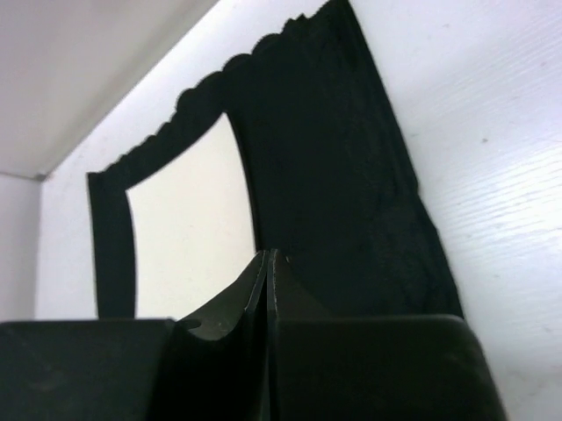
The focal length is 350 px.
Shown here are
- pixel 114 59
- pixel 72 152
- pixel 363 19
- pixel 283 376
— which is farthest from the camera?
pixel 72 152

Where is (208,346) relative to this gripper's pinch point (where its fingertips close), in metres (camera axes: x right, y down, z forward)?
(-0.004, -0.003, -0.107)

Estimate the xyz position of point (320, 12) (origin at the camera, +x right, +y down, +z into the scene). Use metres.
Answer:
(0.036, -0.187, 0.322)

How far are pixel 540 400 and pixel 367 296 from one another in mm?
109

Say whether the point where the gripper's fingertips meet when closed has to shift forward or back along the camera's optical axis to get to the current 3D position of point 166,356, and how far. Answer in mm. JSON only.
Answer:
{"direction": "back", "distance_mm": 117}

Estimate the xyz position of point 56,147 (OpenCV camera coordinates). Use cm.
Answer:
(-46.6, -13.5, 70.9)

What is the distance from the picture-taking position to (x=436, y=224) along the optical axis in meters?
0.235

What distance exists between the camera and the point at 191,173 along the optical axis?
38.8cm

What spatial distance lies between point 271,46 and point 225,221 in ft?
0.597

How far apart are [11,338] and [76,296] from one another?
0.632m

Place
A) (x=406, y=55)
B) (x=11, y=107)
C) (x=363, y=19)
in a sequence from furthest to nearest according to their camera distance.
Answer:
(x=11, y=107) → (x=363, y=19) → (x=406, y=55)

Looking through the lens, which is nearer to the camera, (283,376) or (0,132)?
(283,376)

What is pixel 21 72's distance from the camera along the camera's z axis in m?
0.517

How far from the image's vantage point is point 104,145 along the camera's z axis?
0.587m

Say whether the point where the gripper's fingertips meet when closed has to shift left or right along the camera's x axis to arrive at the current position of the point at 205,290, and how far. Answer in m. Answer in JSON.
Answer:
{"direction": "left", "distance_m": 0.074}

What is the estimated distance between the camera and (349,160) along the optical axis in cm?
27.4

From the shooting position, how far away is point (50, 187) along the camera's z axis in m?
0.732

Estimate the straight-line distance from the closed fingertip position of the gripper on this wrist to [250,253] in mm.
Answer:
175

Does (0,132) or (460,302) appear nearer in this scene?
(460,302)

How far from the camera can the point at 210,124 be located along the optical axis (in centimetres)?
37.0

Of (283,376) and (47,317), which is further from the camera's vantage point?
(47,317)

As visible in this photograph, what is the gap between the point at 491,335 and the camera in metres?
0.206

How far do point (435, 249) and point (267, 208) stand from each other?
145 mm

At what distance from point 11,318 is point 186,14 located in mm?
685

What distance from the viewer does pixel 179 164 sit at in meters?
0.405

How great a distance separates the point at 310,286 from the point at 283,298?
0.628 feet

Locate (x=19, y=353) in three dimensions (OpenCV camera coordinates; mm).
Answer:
(-25, 13, 32)
